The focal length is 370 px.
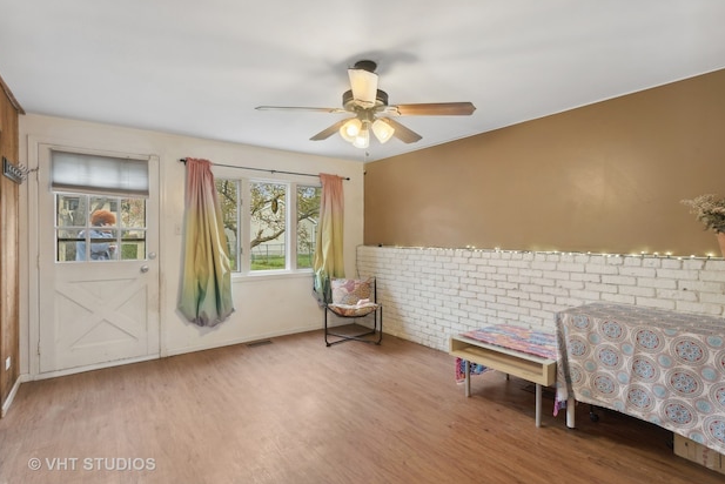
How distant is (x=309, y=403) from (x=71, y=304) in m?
2.51

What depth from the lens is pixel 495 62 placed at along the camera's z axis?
230cm

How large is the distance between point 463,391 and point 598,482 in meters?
1.18

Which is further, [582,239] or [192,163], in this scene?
[192,163]

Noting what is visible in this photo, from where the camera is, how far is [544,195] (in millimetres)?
3348

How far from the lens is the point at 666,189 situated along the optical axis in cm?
264

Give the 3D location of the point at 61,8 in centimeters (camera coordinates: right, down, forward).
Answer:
(-144, -112, 176)

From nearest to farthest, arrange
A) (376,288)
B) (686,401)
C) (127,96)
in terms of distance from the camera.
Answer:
(686,401) → (127,96) → (376,288)

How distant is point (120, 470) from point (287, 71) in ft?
8.43

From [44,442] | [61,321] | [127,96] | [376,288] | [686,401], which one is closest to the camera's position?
[686,401]

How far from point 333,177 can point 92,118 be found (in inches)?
105

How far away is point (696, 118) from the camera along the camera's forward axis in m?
2.50

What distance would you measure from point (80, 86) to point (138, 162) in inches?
45.8

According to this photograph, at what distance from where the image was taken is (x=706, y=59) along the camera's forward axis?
7.44 feet

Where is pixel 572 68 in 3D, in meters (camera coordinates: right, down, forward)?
(1.38, -1.14, 2.40)

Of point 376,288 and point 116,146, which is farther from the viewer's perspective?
point 376,288

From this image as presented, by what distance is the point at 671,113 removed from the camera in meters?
2.60

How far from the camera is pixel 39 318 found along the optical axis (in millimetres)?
3357

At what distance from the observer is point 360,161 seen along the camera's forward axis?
17.6 feet

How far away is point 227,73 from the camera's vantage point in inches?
96.7

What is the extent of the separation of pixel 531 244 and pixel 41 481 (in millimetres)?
3812

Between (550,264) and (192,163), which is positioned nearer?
(550,264)

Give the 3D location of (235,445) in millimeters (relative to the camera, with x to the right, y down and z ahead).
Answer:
(-789, 1268, 2311)
